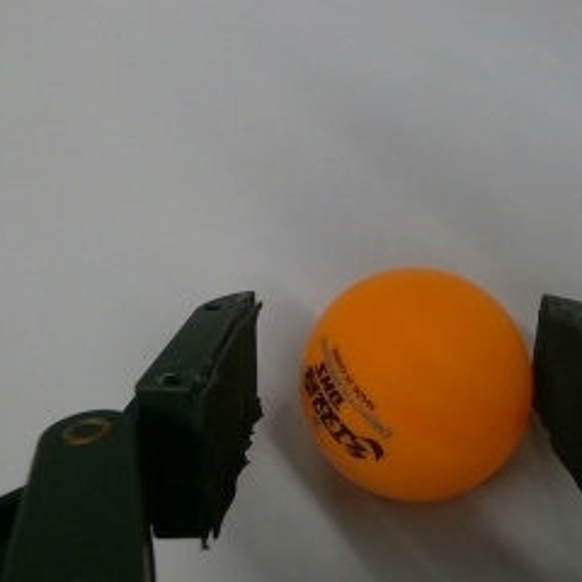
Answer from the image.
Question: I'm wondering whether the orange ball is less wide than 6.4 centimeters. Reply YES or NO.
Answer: YES

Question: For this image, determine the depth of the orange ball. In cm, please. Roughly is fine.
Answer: 8 centimeters

